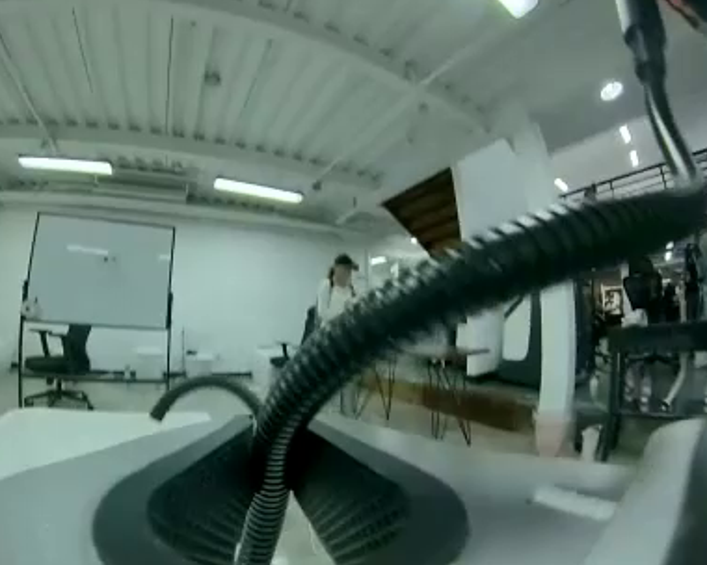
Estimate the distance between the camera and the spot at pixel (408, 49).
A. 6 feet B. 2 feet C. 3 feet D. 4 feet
A
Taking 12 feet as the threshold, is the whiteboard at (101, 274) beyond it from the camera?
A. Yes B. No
B
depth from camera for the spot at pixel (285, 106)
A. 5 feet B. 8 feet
B
